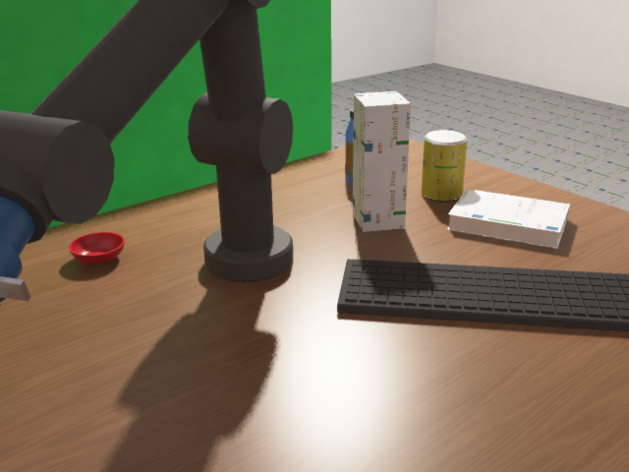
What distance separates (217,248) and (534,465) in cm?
53.0

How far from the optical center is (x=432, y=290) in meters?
0.95

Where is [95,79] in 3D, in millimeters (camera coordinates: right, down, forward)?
(-220, -158, 719)

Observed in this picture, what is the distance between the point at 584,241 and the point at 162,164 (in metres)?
0.88

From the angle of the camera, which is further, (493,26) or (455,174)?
(493,26)

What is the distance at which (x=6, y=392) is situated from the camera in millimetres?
789

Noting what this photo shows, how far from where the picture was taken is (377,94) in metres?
1.12

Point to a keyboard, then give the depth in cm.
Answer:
[486,294], 93.3 cm

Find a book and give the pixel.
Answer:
(509,217)

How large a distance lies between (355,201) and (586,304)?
16.45 inches

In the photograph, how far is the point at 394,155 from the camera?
1101mm

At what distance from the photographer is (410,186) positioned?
1.32 meters

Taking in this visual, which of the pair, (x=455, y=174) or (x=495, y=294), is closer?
(x=495, y=294)

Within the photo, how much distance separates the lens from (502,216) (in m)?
1.13

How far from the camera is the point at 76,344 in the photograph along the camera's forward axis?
872mm

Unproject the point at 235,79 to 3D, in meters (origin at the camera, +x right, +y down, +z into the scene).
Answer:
(-0.099, -0.197, 0.897)

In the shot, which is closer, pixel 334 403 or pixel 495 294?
pixel 334 403

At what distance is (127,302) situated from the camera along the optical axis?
96.1 centimetres

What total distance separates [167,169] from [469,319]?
863 mm
